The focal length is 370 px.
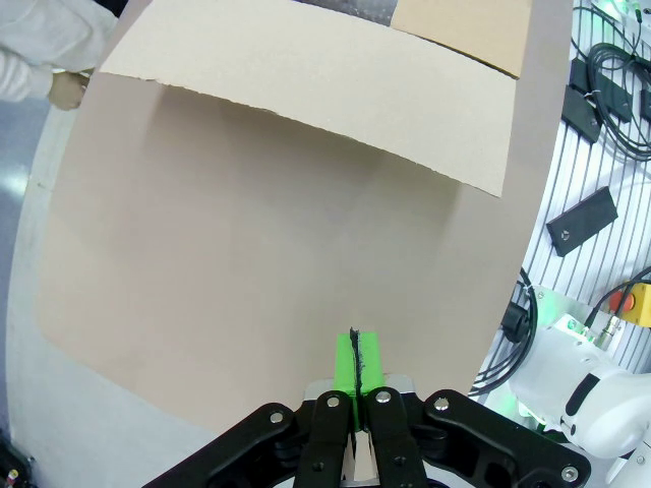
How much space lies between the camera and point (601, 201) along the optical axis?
49.2 centimetres

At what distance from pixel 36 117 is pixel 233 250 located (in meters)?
1.727

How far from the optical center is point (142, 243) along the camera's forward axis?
0.404m

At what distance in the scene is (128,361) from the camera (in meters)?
0.416

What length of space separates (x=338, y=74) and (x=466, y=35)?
13.1 centimetres

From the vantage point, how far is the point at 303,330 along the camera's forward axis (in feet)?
1.308

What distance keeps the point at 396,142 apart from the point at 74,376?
1.762m

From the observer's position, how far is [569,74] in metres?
0.490

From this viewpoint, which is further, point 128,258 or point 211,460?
point 128,258

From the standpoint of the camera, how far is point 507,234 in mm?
380

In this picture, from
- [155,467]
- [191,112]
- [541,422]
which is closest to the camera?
[191,112]

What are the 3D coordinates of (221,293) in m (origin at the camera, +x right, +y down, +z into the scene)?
(-0.113, 0.052, 0.401)

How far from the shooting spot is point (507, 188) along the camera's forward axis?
0.376 metres

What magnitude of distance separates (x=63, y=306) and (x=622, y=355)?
940mm

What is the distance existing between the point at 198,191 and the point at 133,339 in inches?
8.06

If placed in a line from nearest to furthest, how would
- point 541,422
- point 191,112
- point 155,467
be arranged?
point 191,112
point 541,422
point 155,467

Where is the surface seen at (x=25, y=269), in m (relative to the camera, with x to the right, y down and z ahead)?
(-1.428, 0.112, 1.365)

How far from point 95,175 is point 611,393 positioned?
26.67 inches

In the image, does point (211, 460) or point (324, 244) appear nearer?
point (211, 460)

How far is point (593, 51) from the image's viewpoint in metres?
0.479

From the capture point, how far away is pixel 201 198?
0.396 metres

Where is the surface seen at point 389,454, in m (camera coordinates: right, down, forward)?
(0.016, 0.051, 0.079)

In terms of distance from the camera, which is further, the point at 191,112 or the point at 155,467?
the point at 155,467
